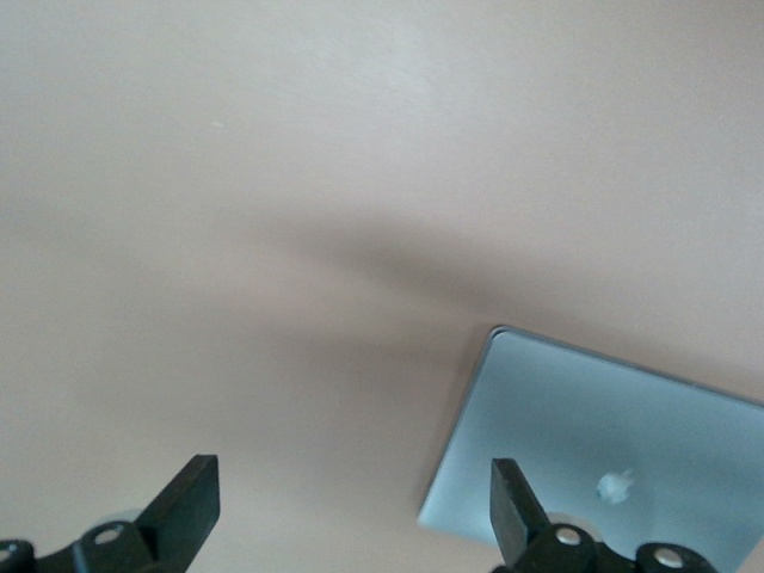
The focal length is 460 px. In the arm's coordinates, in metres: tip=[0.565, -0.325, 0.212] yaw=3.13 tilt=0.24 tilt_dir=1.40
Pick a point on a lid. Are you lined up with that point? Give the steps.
Lid: pixel (669, 418)
Spot straight below the gripper: (382, 281)
Error right in the picture ~ 0.243 m
Error up in the picture ~ -0.121 m
Picture right, in the arm's axes = (cos(yaw), sin(yaw)) = (cos(3.13), sin(3.13)) = (-1.000, 0.012)
Picture up, in the arm's axes = (-sin(yaw), cos(yaw)) = (-0.012, -1.000)
Move = error right * picture right + error up * picture up = 0.243 * (-1.000, 0.012) + (-0.121) * (-0.012, -1.000) = (-0.242, 0.124) m
New position = tip + move = (0.565, -0.325) + (-0.242, 0.124) = (0.323, -0.201) m
Length of the move = sqrt((-0.242)**2 + 0.124**2) = 0.272 m
Lined up (within 0.02 m)? 0.272 >= 0.02, so no
